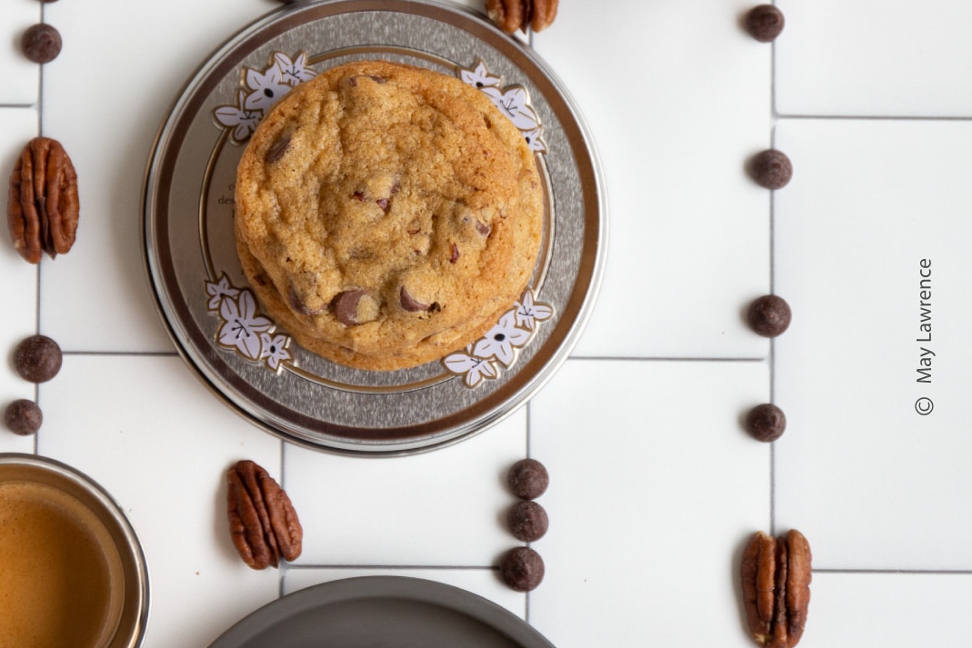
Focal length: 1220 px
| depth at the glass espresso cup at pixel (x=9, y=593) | 30.9 cm |
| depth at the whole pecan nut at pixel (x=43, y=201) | 32.0 cm |
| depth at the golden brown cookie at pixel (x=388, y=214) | 28.6 cm |
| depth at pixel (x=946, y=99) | 33.8 cm |
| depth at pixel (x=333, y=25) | 31.8 cm |
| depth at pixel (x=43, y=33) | 32.2 cm |
